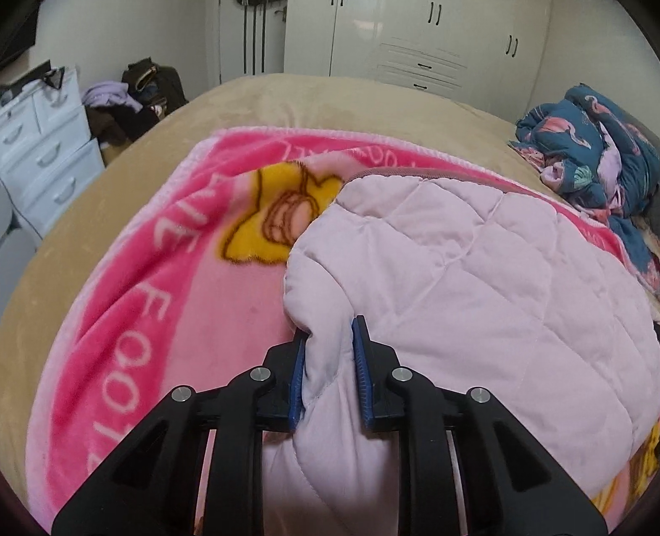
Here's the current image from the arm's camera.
Question: What distance separates the tan bed cover near [287, 101] from the spot at [327, 203]? Tell me briefly.
Answer: They're about 55.8 centimeters apart.

Question: From the camera's point of view, is the spot at [335, 317] or the spot at [157, 385] farther away? Tell me briefly.
Answer: That's the spot at [157, 385].

Question: How far apart, point to point, are the pale pink quilted padded garment near [477, 290] and the spot at [261, 328]? Tell me briefly.
Answer: roughly 15.8 centimeters

